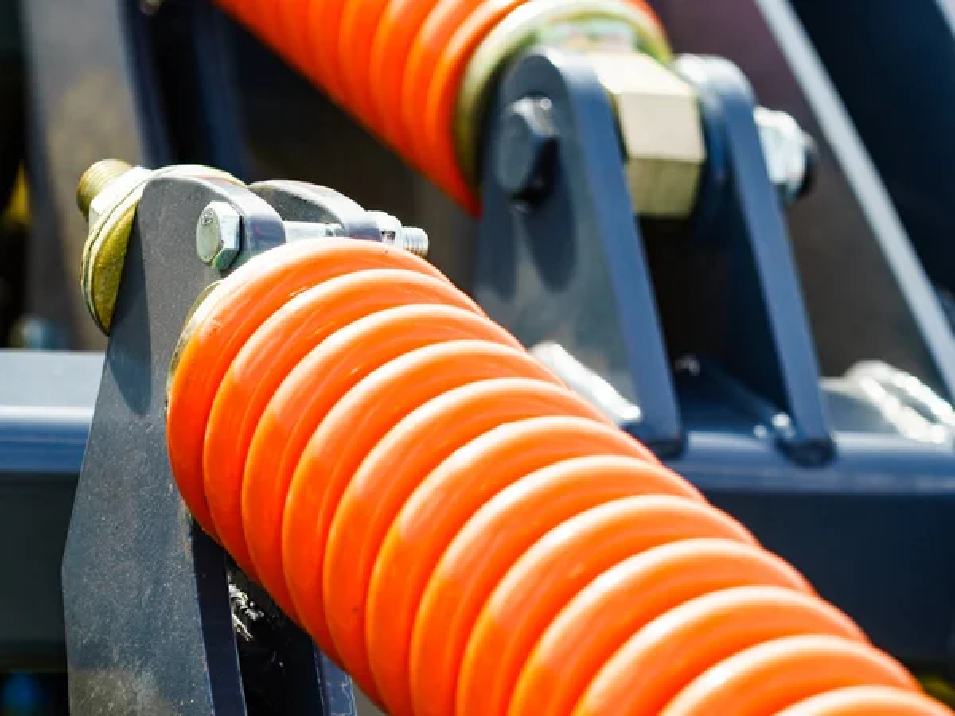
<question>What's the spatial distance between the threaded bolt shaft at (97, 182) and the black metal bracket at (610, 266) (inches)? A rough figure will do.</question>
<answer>9 in</answer>
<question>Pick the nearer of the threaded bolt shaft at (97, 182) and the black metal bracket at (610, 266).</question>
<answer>The threaded bolt shaft</answer>
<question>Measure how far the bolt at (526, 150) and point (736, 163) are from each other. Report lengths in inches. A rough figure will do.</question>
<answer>3 in</answer>
